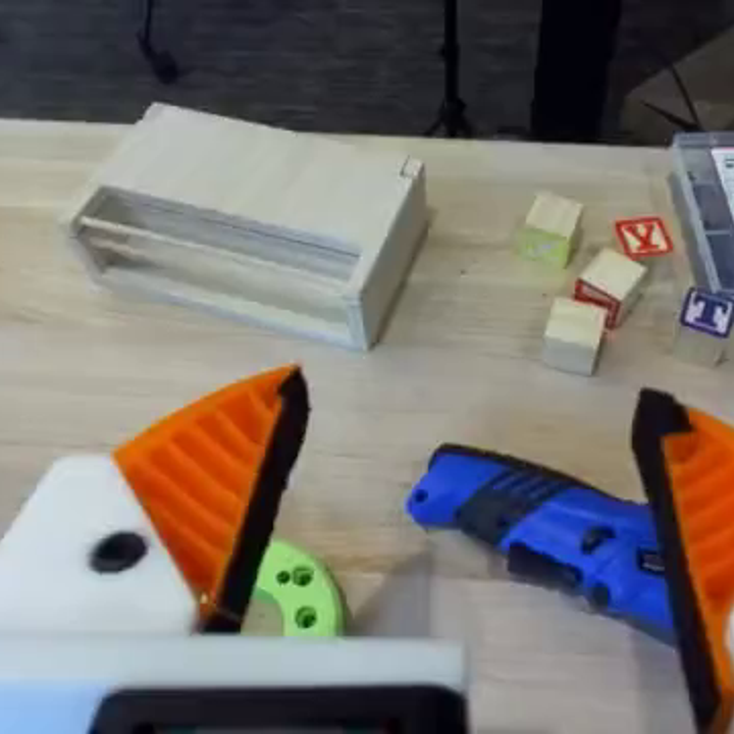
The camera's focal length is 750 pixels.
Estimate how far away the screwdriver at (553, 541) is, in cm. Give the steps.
True span ≈ 5.1 cm
Opposite edges: (535, 582), (580, 482)
Span in pixels = √((580 - 535)² + (582 - 482)²) = 110 px
Distance from the camera = focal length · true span / span in pixels = 750 · 5.1 / 110 = 34.8 cm
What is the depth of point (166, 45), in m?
2.054
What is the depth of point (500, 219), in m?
0.494
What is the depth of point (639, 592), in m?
0.323
